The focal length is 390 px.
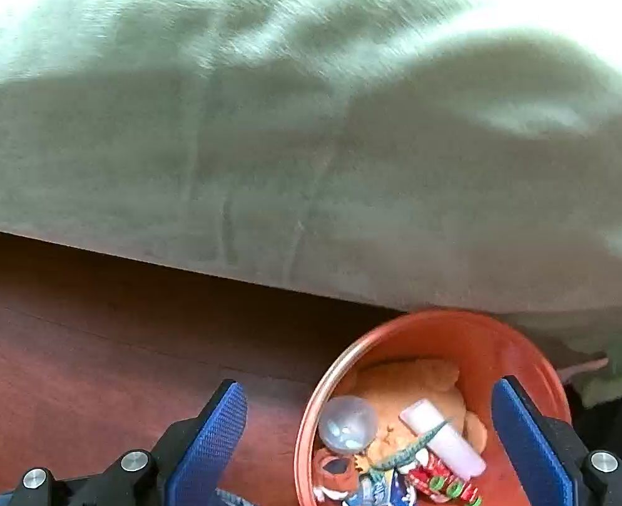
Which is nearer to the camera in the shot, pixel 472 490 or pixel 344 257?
pixel 344 257

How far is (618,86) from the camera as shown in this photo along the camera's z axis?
0.339 feet

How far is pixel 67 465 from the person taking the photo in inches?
17.52

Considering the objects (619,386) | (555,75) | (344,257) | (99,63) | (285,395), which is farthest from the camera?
(285,395)

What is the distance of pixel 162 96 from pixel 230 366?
0.43 m

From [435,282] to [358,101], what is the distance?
0.15m

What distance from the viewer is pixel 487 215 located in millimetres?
179

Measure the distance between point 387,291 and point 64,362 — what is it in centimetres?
52.6

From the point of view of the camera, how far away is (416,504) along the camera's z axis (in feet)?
1.13

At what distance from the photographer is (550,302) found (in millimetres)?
238

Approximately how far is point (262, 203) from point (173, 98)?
0.08 m

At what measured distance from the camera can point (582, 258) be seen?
18.4 cm

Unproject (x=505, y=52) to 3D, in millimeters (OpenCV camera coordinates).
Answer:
(64, -72, 109)

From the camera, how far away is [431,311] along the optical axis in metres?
0.28

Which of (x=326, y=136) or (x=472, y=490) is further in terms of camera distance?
(x=472, y=490)

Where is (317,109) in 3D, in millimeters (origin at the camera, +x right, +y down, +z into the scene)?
(1, -56, 144)

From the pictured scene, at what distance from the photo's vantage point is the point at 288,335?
1.765 feet

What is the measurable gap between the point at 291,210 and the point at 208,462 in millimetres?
148

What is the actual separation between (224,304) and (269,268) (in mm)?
290

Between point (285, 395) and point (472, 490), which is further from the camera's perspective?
point (285, 395)

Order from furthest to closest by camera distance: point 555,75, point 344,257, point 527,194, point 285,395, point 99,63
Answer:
point 285,395, point 344,257, point 527,194, point 99,63, point 555,75

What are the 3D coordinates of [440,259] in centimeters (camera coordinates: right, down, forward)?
(7.8, 0.3, 22.4)

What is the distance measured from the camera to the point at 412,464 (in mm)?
357
